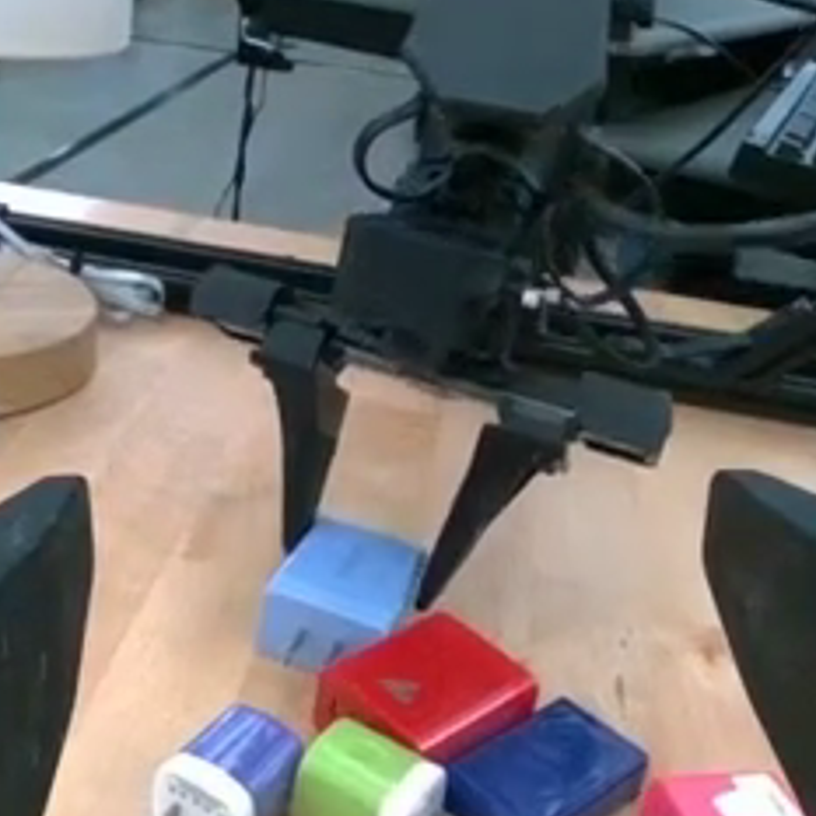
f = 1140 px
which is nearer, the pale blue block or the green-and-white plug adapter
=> green-and-white plug adapter
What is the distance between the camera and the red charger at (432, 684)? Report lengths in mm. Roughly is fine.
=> 351
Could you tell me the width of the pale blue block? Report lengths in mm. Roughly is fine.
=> 47
